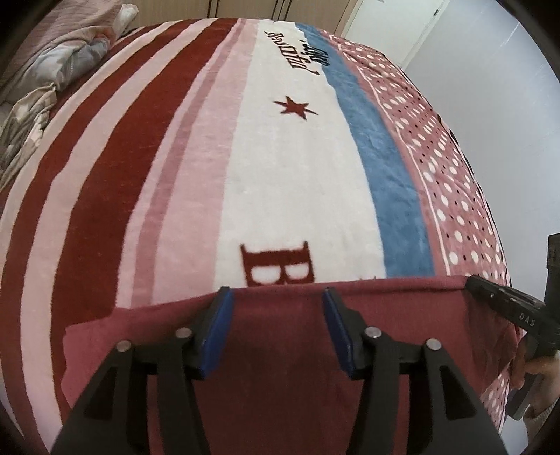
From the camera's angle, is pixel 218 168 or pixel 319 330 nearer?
pixel 319 330

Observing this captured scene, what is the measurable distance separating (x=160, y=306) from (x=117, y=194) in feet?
0.35

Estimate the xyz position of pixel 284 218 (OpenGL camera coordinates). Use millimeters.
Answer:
(4, 14, -168)

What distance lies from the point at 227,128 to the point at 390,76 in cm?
53.0

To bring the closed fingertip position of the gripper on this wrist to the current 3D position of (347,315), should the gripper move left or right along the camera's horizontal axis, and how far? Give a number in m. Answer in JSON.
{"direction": "right", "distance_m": 0.031}

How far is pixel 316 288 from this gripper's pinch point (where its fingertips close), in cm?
2.8

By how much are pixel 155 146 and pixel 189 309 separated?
15.6 centimetres

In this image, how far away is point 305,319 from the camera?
0.424 ft

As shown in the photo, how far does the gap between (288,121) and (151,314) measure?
0.23 meters

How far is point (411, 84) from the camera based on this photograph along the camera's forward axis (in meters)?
0.45

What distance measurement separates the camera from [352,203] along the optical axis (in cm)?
18.9

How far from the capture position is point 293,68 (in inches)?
11.34

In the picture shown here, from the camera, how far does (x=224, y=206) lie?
0.16m

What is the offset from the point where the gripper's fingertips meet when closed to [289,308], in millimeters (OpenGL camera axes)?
(7, -11, -1)

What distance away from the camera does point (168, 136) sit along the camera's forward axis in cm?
17.8

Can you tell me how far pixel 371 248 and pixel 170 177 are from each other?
18.2 centimetres

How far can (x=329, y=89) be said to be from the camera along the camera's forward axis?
0.28 metres

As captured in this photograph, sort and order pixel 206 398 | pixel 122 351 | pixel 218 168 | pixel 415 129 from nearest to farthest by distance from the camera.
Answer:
pixel 122 351
pixel 206 398
pixel 218 168
pixel 415 129

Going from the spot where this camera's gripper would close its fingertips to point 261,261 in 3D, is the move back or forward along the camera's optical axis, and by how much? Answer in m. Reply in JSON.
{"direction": "forward", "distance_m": 0.020}

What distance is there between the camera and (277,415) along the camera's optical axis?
9.9 cm

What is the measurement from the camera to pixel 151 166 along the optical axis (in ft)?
0.53

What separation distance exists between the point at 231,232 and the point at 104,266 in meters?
0.10

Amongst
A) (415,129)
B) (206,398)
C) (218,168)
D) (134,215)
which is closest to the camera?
(206,398)

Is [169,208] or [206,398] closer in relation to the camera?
[206,398]

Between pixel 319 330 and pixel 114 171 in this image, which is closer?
pixel 319 330

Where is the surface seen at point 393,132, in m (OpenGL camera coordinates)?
(0.178, 0.161, -0.271)

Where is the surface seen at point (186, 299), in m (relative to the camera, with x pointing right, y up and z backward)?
(-0.061, -0.041, -0.128)
